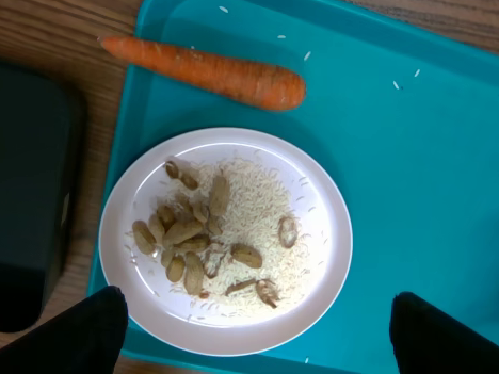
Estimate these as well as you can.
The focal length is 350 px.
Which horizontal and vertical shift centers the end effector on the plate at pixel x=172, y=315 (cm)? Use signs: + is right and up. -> -7.2, -15.3
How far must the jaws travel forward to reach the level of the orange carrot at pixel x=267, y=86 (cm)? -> 15.1
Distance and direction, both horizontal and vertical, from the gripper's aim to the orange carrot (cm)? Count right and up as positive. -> +0.5, +3.1
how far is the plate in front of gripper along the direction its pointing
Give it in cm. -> 13.8
